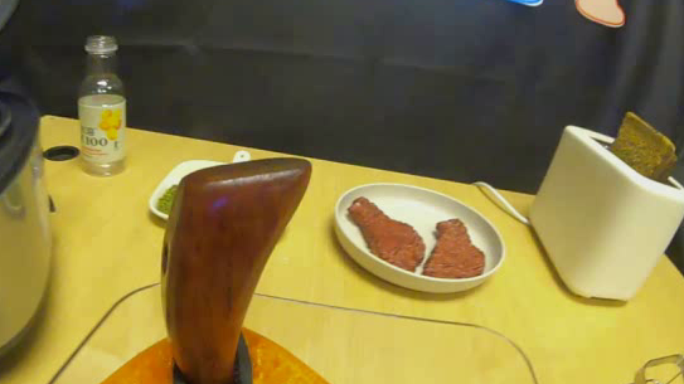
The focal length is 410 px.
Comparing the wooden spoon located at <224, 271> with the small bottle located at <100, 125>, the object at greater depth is the small bottle.
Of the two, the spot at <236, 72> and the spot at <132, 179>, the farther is the spot at <236, 72>.
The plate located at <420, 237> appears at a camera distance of 18in.
